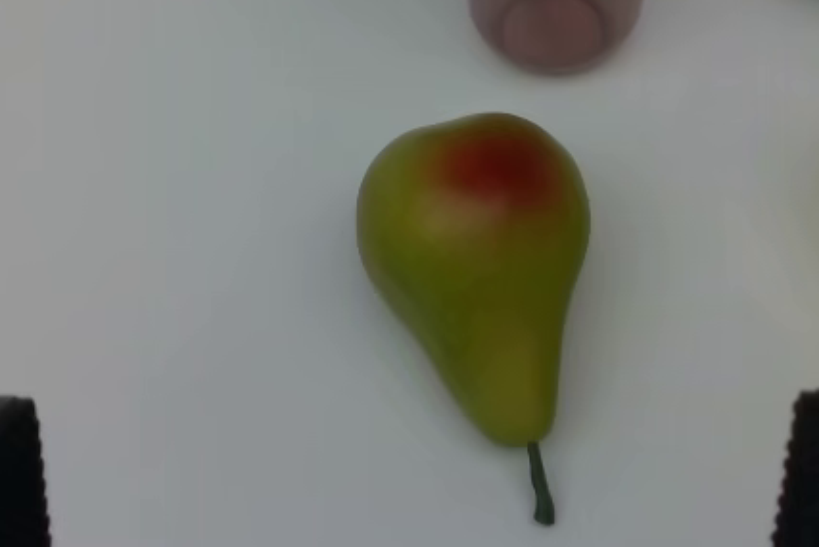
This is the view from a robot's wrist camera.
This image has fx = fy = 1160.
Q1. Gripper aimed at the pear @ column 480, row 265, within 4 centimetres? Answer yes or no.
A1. No

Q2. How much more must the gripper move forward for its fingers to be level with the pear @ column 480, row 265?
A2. 19.1 centimetres ahead.

